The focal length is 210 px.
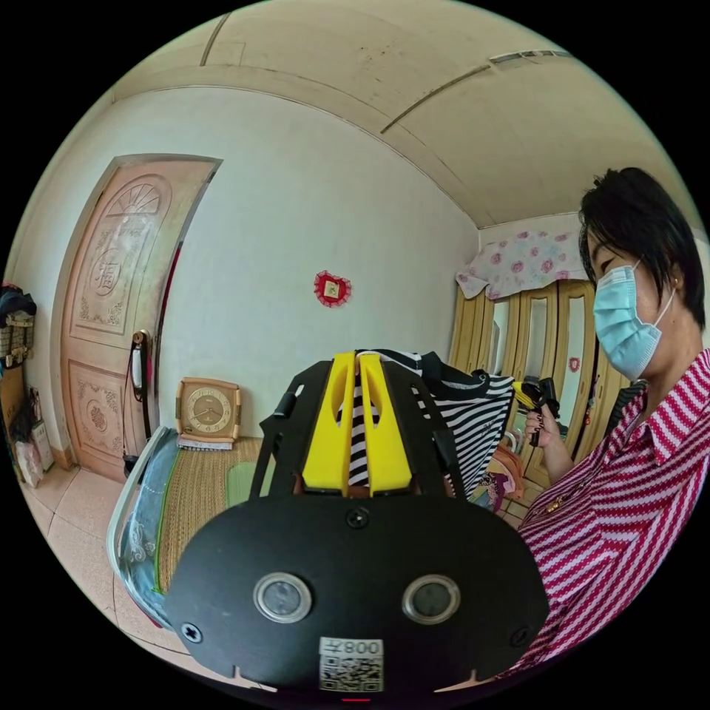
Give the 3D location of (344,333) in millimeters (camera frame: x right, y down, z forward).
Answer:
(-124, -255, 1810)

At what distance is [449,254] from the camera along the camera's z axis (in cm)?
251.0

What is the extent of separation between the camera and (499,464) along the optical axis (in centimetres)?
139.5

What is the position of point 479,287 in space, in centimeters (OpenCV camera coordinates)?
(152.0, -93.7, 224.7)

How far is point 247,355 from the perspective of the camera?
1.41 meters

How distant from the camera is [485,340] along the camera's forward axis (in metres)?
2.19

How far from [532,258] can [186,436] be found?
3.58 meters

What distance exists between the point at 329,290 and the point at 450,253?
1992 mm

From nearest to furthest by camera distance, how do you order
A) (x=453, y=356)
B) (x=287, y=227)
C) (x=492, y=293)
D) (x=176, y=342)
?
(x=176, y=342) < (x=287, y=227) < (x=492, y=293) < (x=453, y=356)

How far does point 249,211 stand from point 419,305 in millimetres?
1945

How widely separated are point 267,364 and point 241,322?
37.1cm

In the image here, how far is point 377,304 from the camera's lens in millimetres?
1967

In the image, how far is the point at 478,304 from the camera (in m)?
2.28

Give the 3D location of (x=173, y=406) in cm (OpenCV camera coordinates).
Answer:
(-133.6, 31.8, 112.2)

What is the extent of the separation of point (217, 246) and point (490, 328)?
280.3 centimetres

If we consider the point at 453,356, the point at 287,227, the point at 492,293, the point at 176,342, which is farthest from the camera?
the point at 453,356

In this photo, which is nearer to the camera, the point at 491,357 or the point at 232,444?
the point at 232,444

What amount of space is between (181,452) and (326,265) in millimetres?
1786

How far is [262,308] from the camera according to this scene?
142.3cm

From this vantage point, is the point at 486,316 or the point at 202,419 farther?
the point at 486,316

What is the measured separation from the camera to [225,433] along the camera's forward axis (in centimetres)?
127.8

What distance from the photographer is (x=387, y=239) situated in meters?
1.95

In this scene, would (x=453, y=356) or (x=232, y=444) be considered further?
(x=453, y=356)
